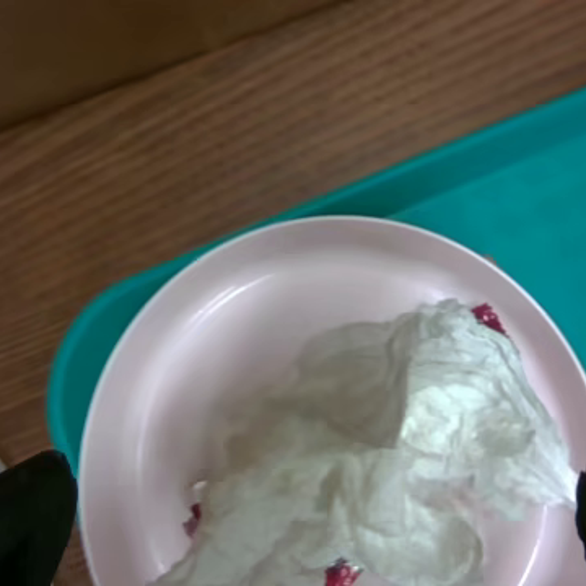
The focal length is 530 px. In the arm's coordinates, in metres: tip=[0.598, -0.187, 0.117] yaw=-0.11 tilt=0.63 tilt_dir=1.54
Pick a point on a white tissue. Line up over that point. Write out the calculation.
White tissue: at (404, 437)
Spot straight below the gripper: (337, 444)
Offset right in the picture ~ 0.020 m
Offset up in the picture ~ 0.003 m
Picture right, in the arm's axes = (cos(yaw), sin(yaw)) = (cos(-0.11), sin(-0.11)) = (0.994, -0.110)
Picture up, in the arm's axes = (-sin(yaw), cos(yaw)) = (0.110, 0.994)
Move = offset right * picture right + offset up * picture up = 0.020 * (0.994, -0.110) + 0.003 * (0.110, 0.994) = (0.020, 0.001) m
New position = tip + move = (0.598, -0.187) + (0.020, 0.001) = (0.618, -0.186) m
Distance to move = sqrt(0.020**2 + 0.001**2) = 0.02002 m
Already lined up (within 0.02 m)? 0.02002 >= 0.02, so no
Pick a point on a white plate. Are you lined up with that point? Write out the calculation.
White plate: at (318, 274)
Spot straight below the gripper: (337, 444)
Offset right in the picture ~ -0.010 m
Offset up in the picture ~ 0.060 m
Picture right, in the arm's axes = (cos(yaw), sin(yaw)) = (cos(-0.11), sin(-0.11)) = (0.994, -0.110)
Picture up, in the arm's axes = (-sin(yaw), cos(yaw)) = (0.110, 0.994)
Move = offset right * picture right + offset up * picture up = -0.010 * (0.994, -0.110) + 0.060 * (0.110, 0.994) = (-0.003, 0.061) m
New position = tip + move = (0.598, -0.187) + (-0.003, 0.061) = (0.595, -0.126) m
Distance to move = sqrt((-0.003)**2 + 0.061**2) = 0.061 m
Lined up (within 0.02 m)? 0.061 >= 0.02, so no
